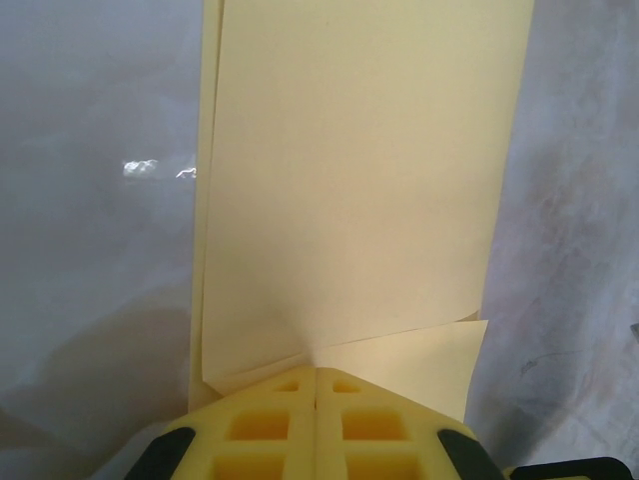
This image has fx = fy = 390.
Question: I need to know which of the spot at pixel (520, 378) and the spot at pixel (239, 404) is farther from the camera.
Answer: The spot at pixel (520, 378), it's more distant.

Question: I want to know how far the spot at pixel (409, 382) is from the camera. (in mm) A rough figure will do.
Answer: 119 mm.

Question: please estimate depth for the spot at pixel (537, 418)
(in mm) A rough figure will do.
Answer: 182 mm or so.

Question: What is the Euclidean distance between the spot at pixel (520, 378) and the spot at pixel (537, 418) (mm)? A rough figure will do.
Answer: About 36 mm.

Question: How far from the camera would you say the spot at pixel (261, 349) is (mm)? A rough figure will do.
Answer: I'd estimate 85 mm.

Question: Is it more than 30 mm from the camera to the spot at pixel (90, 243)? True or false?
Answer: True

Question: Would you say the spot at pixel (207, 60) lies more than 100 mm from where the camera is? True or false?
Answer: False

